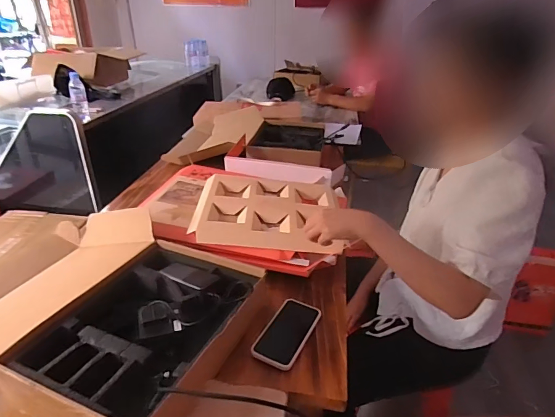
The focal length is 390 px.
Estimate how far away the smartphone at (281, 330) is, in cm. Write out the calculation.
Edges: (303, 302), (267, 364)
Physical size across the view: about 13.2 cm
Apparent size = sqrt((303 - 267)^2 + (364 - 302)^2) = 72 px
Distance = focal length * physical size / apparent size = 390 * 13.2 / 72 = 71.5 cm
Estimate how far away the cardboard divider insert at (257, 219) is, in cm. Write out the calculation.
Edges: (188, 228), (346, 241)
Physical size across the view: about 41.4 cm
Apparent size = sqrt((346 - 188)^2 + (241 - 228)^2) = 159 px
Distance = focal length * physical size / apparent size = 390 * 41.4 / 159 = 101.5 cm
